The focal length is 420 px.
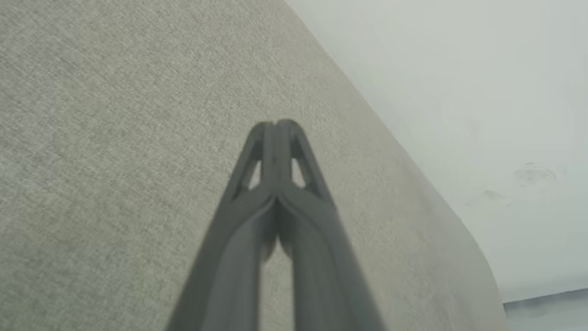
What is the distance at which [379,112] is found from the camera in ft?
2.50

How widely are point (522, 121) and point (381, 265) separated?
54.0 cm

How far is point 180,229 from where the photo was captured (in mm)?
208

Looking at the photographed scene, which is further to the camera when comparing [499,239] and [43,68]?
[499,239]

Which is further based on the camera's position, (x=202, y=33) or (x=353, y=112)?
(x=353, y=112)

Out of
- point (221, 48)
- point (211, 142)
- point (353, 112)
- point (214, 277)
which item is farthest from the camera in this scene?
point (353, 112)

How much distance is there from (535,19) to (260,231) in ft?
2.21

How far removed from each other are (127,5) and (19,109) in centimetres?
9.2

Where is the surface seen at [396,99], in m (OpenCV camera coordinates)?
(0.185, -0.118, 0.740)

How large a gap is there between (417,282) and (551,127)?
0.52m

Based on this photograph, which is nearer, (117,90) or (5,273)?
(5,273)

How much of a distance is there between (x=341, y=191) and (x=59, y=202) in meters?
0.22

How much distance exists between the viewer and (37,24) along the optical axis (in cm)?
17.8

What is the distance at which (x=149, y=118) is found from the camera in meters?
0.21

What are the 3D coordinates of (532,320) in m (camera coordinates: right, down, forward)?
(0.662, 0.428, 1.214)

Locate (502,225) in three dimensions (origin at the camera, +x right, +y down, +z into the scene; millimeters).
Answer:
(475, 136, 973)

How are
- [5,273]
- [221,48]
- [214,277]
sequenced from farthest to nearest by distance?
1. [221,48]
2. [5,273]
3. [214,277]

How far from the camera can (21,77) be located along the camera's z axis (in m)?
0.17

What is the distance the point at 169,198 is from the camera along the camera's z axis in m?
0.21

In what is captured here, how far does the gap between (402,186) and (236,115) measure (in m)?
0.26

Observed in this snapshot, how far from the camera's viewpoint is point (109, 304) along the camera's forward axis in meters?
0.17

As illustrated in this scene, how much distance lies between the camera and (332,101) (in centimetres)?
40.1

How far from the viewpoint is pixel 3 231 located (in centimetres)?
15.0
